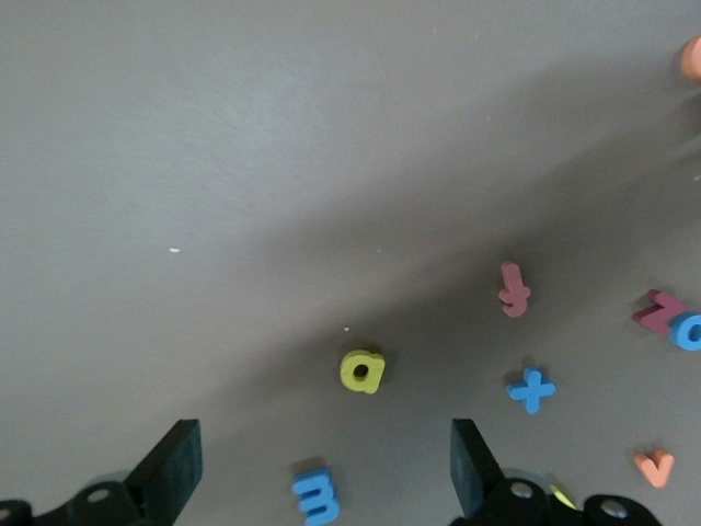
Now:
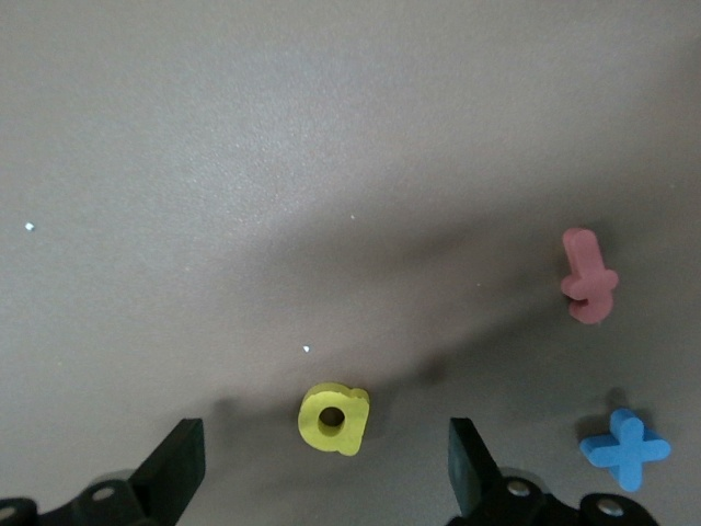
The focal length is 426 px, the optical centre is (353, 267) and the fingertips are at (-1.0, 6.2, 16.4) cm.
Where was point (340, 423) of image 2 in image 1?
[366, 374]
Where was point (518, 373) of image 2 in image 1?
[472, 345]
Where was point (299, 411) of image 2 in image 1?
[341, 367]
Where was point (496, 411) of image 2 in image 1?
[458, 368]
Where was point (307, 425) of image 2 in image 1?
[345, 375]
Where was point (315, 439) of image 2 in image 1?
[350, 384]
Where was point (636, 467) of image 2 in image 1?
[536, 399]
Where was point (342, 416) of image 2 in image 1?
[367, 370]
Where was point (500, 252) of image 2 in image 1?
[464, 273]
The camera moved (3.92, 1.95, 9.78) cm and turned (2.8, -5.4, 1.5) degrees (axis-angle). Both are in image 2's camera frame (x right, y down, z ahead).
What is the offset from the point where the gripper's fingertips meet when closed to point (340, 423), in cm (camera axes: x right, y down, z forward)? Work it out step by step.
Match in image 1: (366, 374)
Lens distortion: small
Corrected for the turn = (366, 374) rotated by (-2.8, 5.4, -1.5) degrees = (410, 396)
Disparity in x = 410 - 340 = 70 px
Pixels from centre = 410 - 353 = 57 px
Depth = (focal length * move right - pixels from centre * move ahead) / disparity = (426 * 3.92 - 57 * 9.78) / 70 = (1669.92 - 557.46) / 70 = 1112.46 / 70 = 15.9 cm
Right of the camera = (x - centre x) * depth / focal length = (340 - 353) * 15.9 / 426 = -0.5 cm
Down from the camera = (y - centre y) * depth / focal length = (423 - 267) * 15.9 / 426 = 5.8 cm
Offset = (right, down, depth) - fingertips = (-0.5, 5.8, 15.9) - (-1.0, 6.2, 16.4) = (0.5, -0.4, -0.5) cm
Between the fingers? yes
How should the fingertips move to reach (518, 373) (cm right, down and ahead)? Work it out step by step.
Match in image 1: (472, 345)
Lens distortion: small
Corrected for the turn = (472, 345) rotated by (-2.8, 5.4, -1.5) degrees = (520, 366)
Disparity in y = 366 - 373 = -7 px, too small to triangulate
Depth ~ 16.0 cm
Right of the camera = (x - centre x) * depth / focal length = (518 - 353) * 16.0 / 426 = 6.2 cm
Down from the camera = (y - centre y) * depth / focal length = (373 - 267) * 16.0 / 426 = 4.0 cm
Offset = (right, down, depth) - fingertips = (6.2, 4.0, 16.0) - (-1.0, 6.2, 16.4) = (7.2, -2.2, -0.4) cm
Between the fingers? no
